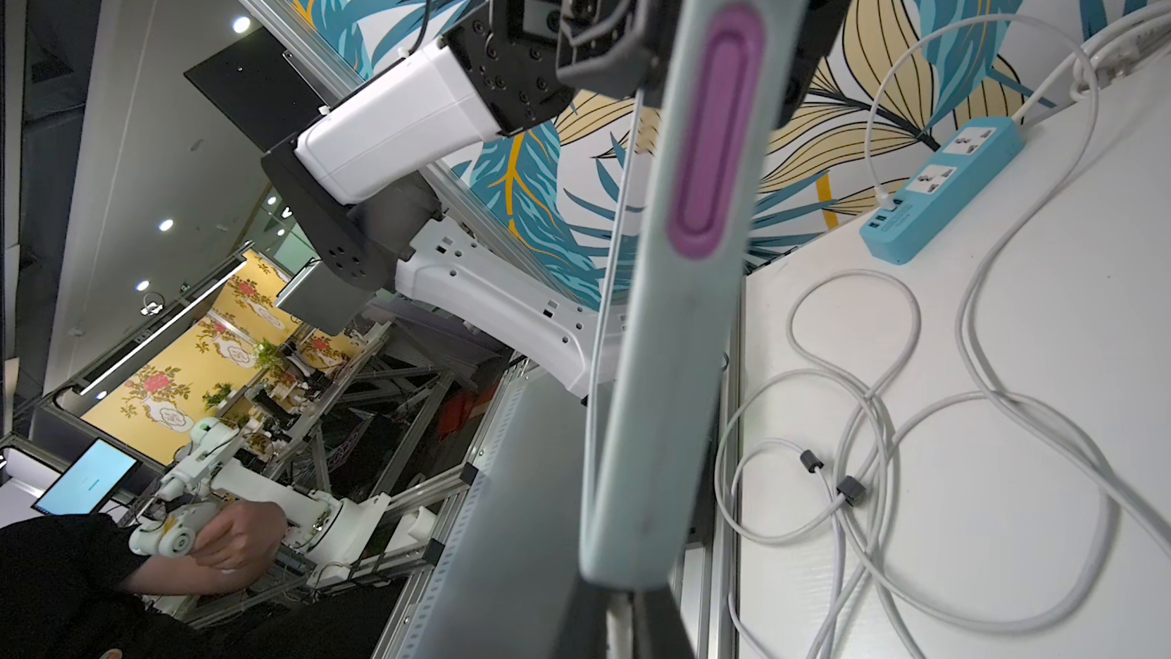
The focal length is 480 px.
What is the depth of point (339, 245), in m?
0.382
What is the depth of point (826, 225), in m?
0.663
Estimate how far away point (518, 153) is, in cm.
69.0
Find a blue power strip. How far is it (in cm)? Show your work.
Pixel: (969, 161)
Opposite edges: (923, 168), (962, 207)
Apparent size = √((962 - 923)² + (207 - 168)²) = 55 px
Real size ≈ 5.2 cm
Depth = focal length · real size / apparent size = 480 · 5.2 / 55 = 45.4 cm
